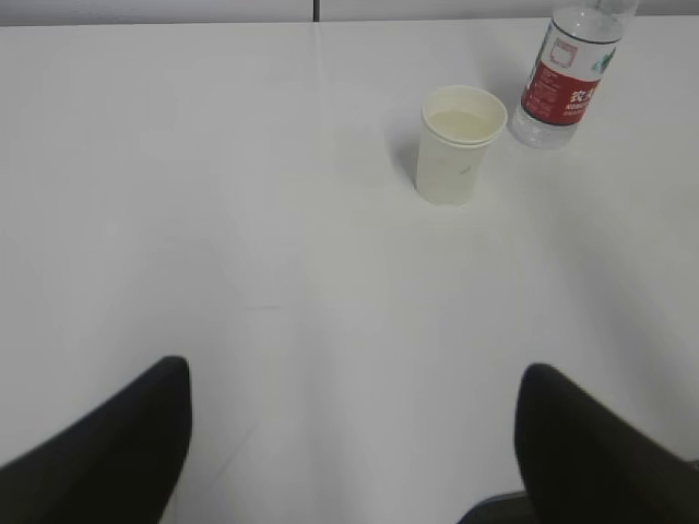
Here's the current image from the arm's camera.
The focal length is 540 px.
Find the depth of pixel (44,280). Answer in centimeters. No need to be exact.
40 cm.

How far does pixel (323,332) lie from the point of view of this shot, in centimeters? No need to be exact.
39 cm.

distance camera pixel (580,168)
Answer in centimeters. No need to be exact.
52 cm.

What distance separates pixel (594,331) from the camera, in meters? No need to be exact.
0.40 m.

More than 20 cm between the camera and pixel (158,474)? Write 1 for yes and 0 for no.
0

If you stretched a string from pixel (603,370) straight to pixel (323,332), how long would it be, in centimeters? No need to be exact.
20 cm.

